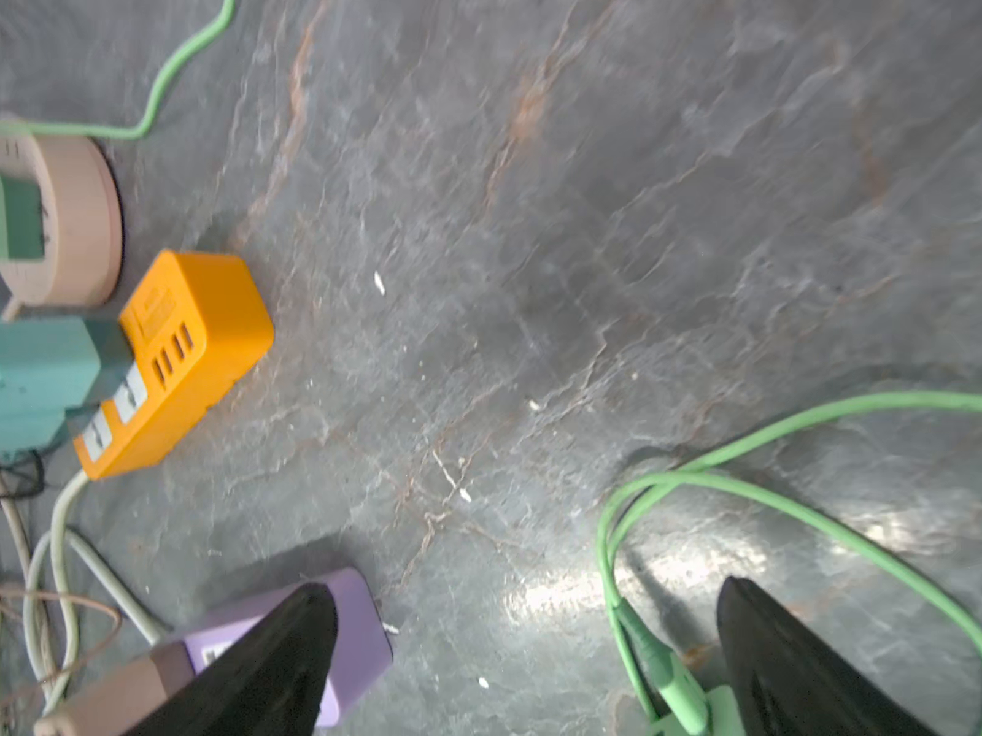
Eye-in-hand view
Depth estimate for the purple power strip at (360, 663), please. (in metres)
0.181 meters
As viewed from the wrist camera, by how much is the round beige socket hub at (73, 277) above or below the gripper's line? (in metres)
up: 0.022 meters
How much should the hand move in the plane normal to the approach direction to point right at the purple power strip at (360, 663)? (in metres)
left: 0.071 meters and down: 0.104 meters
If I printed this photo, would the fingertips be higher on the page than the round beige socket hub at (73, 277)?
no
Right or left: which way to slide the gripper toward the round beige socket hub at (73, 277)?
left
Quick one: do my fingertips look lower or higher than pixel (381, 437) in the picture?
lower
